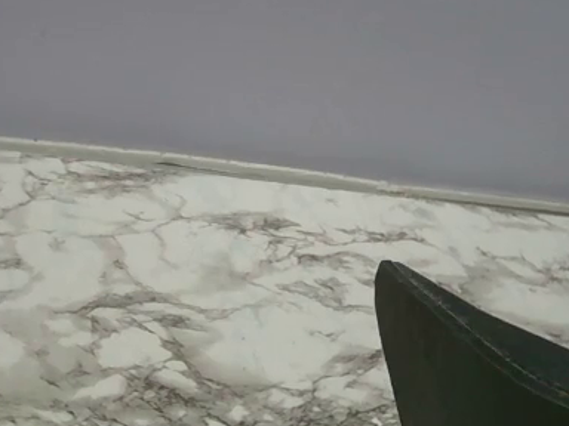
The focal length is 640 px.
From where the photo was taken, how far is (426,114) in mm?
751

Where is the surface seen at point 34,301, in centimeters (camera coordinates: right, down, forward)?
(-20.7, 7.3, 51.3)

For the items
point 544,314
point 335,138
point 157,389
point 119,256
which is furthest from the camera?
point 335,138

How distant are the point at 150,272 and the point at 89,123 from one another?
21.4 centimetres

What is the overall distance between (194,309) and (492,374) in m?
0.48

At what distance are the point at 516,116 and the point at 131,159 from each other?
44.6cm

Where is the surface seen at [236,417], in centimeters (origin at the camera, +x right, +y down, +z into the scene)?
(-3.8, 15.4, 48.5)

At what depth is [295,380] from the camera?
529 millimetres

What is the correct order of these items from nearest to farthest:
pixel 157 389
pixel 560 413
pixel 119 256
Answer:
1. pixel 560 413
2. pixel 157 389
3. pixel 119 256

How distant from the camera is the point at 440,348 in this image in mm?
112

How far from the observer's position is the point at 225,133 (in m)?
0.73

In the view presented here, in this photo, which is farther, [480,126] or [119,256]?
[480,126]

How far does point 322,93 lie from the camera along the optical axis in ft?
2.33

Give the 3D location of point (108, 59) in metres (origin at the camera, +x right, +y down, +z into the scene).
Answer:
(-0.182, -0.159, 0.644)

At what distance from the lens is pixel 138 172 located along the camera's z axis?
0.69m

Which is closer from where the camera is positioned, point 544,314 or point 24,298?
point 24,298

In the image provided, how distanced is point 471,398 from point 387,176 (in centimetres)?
71.4

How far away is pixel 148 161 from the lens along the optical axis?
2.299ft

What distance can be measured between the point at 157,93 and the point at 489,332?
2.024 feet

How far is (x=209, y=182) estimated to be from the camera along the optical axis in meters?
0.70

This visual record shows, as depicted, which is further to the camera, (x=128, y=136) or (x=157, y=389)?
(x=128, y=136)

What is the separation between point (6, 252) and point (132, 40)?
0.25 m

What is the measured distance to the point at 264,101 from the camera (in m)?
0.71
